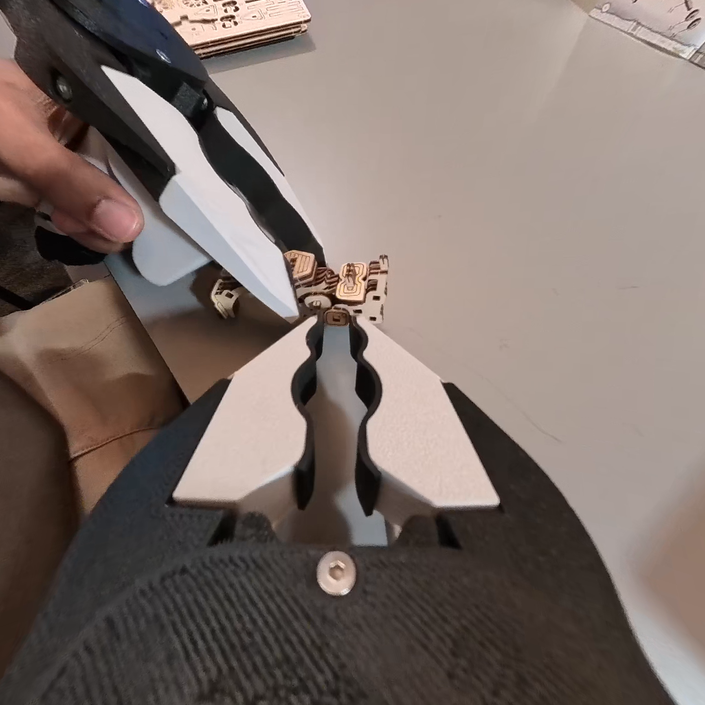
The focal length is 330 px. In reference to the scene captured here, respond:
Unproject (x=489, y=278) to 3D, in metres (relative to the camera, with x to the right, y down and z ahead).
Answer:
(0.075, -0.041, 0.185)

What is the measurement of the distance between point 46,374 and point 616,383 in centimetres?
35.7

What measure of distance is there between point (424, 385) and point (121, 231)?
0.126 m

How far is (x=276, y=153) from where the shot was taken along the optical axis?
220mm

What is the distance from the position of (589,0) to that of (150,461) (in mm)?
463

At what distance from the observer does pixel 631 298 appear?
0.181 metres

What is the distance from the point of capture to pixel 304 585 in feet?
0.160

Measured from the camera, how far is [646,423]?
15.7 cm

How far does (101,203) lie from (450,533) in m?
0.154

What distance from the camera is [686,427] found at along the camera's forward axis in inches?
6.17

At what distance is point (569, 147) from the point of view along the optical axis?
8.74 inches

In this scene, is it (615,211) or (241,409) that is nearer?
(241,409)

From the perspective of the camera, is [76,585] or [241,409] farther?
[241,409]

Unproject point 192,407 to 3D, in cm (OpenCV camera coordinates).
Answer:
(-4.2, 1.4, 8.3)

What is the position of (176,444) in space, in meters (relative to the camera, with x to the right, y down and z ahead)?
(-0.041, 0.021, 0.073)

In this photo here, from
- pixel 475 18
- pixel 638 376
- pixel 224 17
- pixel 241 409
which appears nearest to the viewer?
pixel 241 409

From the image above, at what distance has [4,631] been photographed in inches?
5.10

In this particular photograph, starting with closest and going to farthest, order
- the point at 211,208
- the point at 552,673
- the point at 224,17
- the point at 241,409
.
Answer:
the point at 552,673 < the point at 241,409 < the point at 211,208 < the point at 224,17

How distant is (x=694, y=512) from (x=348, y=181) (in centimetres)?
23.8

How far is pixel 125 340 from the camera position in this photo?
252 mm

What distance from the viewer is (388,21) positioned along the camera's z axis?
0.906 feet

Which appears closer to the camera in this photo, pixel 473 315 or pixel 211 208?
pixel 211 208

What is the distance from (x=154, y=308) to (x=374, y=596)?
18.1cm
